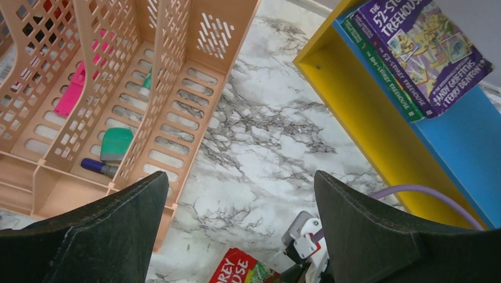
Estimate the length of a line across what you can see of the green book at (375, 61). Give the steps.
Real span ≈ 19.3 cm
Edge pixels: (345, 19), (418, 119)
Span in pixels = sqrt((418 - 345)^2 + (119 - 19)^2) = 124 px
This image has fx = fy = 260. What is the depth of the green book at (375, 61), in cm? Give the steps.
Distance = focal length * real span / span in pixels = 260 * 19.3 / 124 = 40.5 cm
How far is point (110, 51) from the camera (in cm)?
36.2
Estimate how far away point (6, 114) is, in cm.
34.3
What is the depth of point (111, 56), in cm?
35.9
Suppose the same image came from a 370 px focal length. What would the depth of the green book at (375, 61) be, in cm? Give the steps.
Distance = focal length * real span / span in pixels = 370 * 19.3 / 124 = 57.6 cm
